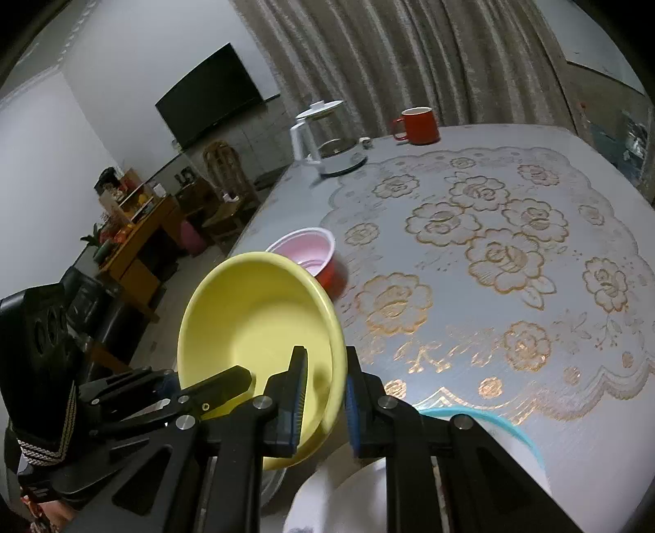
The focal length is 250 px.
[INFO] sensor-to-spot at pixel x=120, y=254 distance (m): 1.914
[INFO] nearest to cam (the spot at pixel x=504, y=209|the spot at pixel x=176, y=269): spot at pixel x=504, y=209
[INFO] viewer distance to the spot at pixel x=385, y=283 (m): 0.307
